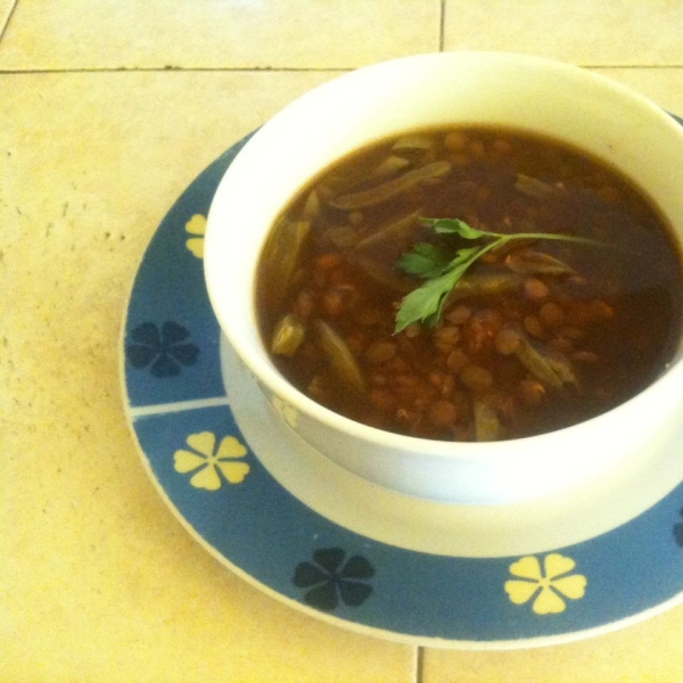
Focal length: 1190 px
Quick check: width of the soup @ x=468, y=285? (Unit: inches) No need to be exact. About 5 inches.
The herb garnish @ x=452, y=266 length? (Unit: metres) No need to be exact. About 0.06 metres.
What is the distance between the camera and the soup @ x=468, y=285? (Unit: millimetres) About 324 millimetres.
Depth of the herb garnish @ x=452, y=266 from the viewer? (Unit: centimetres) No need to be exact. About 32 centimetres.
